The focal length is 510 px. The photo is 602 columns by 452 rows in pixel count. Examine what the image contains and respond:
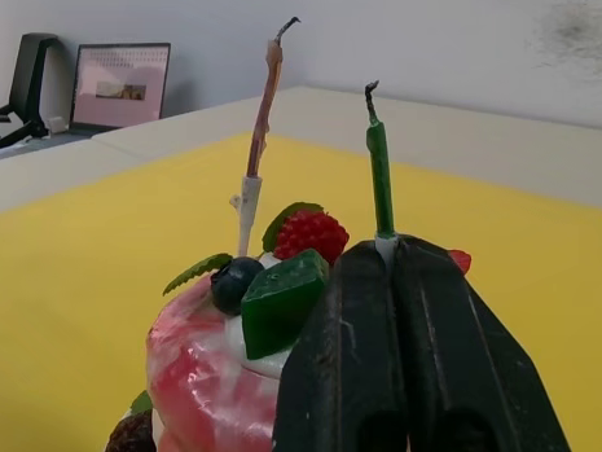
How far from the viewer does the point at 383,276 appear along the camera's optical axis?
8.0 centimetres

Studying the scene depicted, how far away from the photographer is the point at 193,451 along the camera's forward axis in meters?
0.123

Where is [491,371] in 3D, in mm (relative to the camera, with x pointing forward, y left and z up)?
(61, -23, -18)

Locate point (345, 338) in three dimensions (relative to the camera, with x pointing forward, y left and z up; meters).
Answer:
(0.067, -0.006, -0.015)

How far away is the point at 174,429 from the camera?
0.425 ft

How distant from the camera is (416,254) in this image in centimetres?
8.6

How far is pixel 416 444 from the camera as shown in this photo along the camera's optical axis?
63mm

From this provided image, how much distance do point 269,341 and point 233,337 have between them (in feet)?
0.043

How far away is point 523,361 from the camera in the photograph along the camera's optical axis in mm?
64

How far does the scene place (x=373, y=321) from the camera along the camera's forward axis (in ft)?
0.224

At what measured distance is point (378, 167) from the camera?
4.40 inches

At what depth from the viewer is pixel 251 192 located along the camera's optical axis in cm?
17.0

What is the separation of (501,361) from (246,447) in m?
0.067

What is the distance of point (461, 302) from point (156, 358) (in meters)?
0.098

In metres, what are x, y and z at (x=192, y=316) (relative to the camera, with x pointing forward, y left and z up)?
(0.144, 0.030, -0.025)
